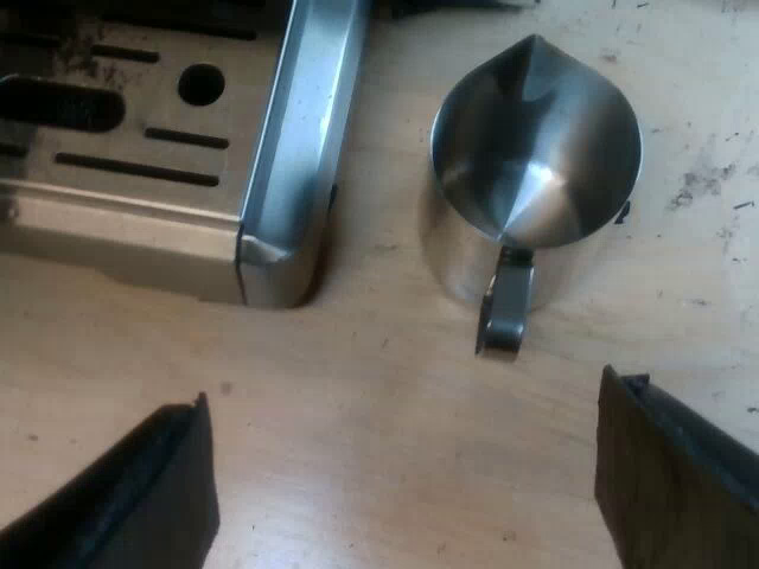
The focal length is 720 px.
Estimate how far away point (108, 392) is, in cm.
32.2
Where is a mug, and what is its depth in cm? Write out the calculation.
Position in the image: (534, 153)
Endpoints: (450, 292), (590, 67)
Size in the image = √((590 − 450)² + (292 − 67)²) = 265 px
Real size ≈ 11.0 cm
Depth = focal length × real size ÷ size in the image = 720 × 11.0 ÷ 265 = 29.9 cm
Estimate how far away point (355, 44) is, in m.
0.323
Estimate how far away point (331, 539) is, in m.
0.304
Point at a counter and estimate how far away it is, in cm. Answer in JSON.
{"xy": [356, 416], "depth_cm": 31.7}
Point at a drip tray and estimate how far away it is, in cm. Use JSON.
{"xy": [131, 153], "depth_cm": 28.9}
